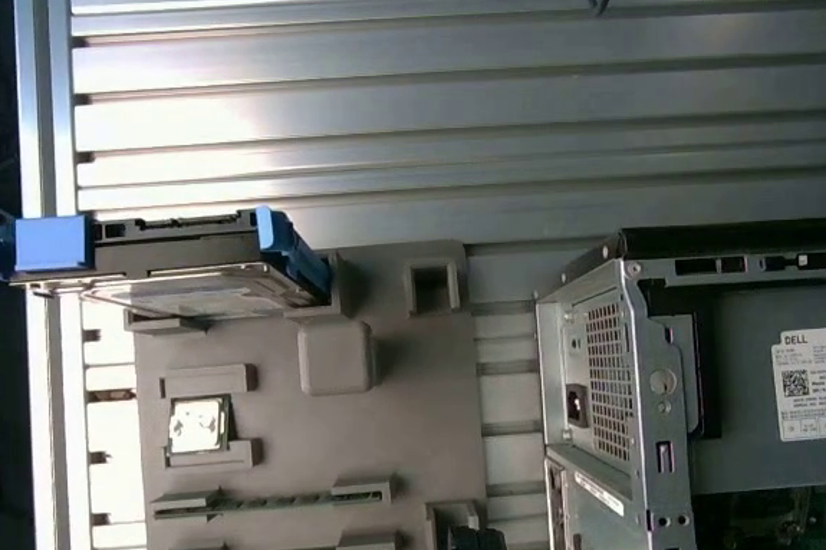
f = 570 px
grip width for the small chip seen at (198, 422): 4 cm.
the small chip seen at (198, 422) depth estimate: 35 cm.
